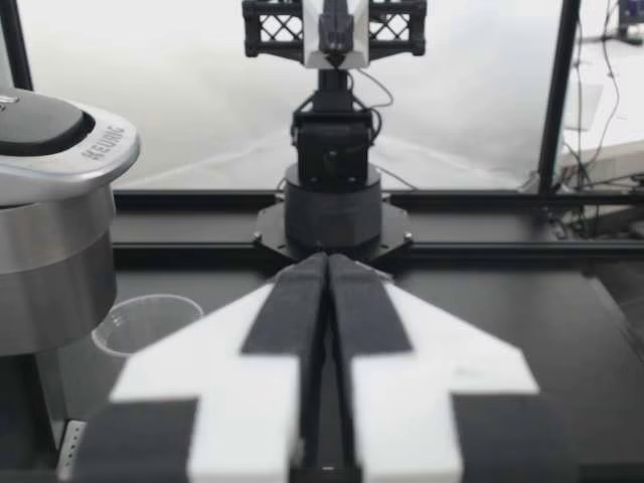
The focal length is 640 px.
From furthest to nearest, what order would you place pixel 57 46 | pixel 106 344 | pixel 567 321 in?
pixel 57 46 > pixel 567 321 > pixel 106 344

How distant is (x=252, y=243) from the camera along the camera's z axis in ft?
2.54

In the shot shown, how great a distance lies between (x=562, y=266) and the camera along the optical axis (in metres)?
0.76

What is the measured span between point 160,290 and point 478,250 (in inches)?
14.79

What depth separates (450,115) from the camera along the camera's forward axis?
3.111 feet

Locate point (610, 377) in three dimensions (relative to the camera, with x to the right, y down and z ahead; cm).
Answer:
(24.4, 12.8, 58.5)

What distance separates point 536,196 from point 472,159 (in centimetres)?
11.6

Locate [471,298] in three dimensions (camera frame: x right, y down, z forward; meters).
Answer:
(0.141, 0.066, 0.702)

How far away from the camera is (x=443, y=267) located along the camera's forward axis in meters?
0.76

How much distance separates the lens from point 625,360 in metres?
0.61

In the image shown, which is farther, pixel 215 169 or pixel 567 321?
pixel 215 169

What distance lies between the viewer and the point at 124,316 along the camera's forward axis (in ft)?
1.88

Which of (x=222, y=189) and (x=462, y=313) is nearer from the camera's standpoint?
(x=462, y=313)

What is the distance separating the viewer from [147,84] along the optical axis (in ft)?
3.00

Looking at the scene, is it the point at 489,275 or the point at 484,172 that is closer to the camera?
the point at 489,275

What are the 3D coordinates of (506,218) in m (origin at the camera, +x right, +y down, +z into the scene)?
(0.224, -0.026, 0.874)

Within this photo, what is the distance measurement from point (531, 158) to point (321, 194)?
40.4cm

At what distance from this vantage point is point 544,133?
0.92m

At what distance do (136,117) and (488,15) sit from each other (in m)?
0.52

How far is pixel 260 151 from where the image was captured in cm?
95.7

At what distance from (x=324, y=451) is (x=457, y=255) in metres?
0.35

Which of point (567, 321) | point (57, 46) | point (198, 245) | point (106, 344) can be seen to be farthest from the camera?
point (57, 46)

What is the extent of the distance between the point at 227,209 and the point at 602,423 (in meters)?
0.55
